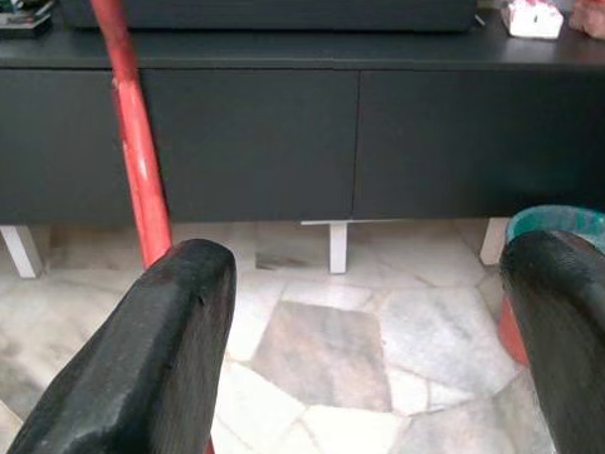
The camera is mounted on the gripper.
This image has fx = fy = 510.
### Order the point at (481, 117) and the point at (386, 310) by distance to the camera: which is closest?
point at (481, 117)

### Let me know the depth of the point at (457, 14). [m] Leave out the unit.
0.946

### At what distance from the camera does the point at (35, 53) appear, in m? Leave out the unit.
0.874

### Which is the closer of the two, the point at (33, 133) or the point at (352, 294)?
point at (33, 133)

### is the camera less than 0.8 m away from the point at (493, 336)
nope

